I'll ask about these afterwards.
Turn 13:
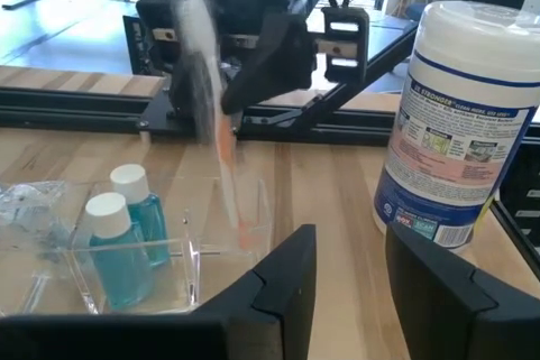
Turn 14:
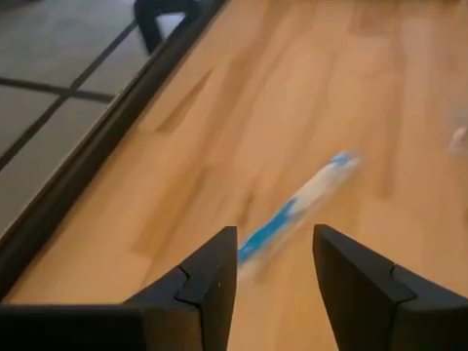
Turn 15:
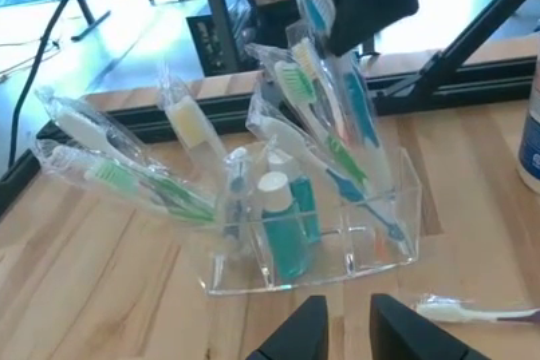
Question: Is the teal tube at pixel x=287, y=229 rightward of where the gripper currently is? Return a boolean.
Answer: False

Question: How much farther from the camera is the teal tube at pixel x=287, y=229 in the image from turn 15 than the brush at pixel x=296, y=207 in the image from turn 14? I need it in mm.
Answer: 95

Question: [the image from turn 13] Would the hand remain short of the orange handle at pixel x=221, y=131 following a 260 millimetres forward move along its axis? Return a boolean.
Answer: False

